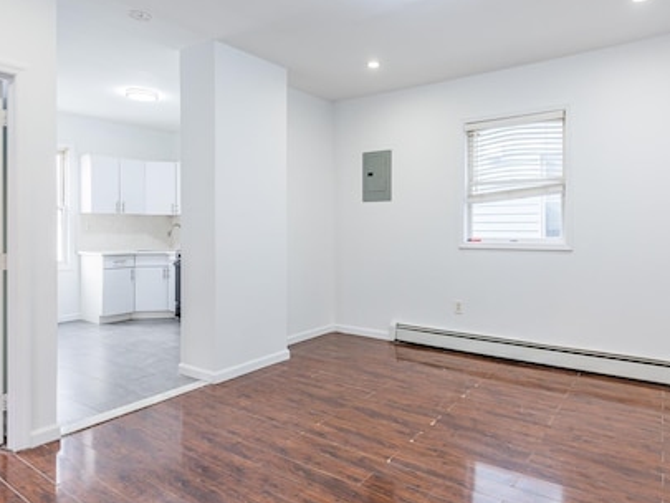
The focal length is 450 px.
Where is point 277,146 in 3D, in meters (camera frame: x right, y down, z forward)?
(-0.50, -0.98, 4.16)

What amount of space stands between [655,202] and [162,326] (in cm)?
567

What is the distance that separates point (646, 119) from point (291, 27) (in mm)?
2879

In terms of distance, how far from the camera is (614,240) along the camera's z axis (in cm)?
345

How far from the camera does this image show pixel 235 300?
388 centimetres

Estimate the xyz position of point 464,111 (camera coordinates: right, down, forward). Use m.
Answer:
(1.31, -1.41, 4.28)

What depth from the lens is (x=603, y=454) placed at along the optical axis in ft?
7.70

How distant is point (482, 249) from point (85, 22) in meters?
3.73

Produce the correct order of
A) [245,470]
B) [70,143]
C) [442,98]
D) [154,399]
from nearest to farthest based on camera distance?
[245,470] < [154,399] < [442,98] < [70,143]

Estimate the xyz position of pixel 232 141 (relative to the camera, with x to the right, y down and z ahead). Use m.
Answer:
(-0.82, -0.92, 3.78)

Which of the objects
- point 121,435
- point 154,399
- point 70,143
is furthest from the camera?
point 70,143

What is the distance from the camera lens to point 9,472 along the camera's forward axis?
8.39 feet

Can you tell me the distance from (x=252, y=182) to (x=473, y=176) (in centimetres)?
215

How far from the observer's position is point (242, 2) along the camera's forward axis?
298 cm

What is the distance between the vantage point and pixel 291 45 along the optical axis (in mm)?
3665

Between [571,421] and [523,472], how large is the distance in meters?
0.77

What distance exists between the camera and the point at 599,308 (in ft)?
11.7

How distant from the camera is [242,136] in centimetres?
386

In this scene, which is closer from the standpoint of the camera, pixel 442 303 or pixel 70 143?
pixel 442 303

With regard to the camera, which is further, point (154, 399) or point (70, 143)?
point (70, 143)

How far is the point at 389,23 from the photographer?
3.16 metres

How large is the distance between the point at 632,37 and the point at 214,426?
4161 millimetres

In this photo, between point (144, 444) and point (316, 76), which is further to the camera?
point (316, 76)
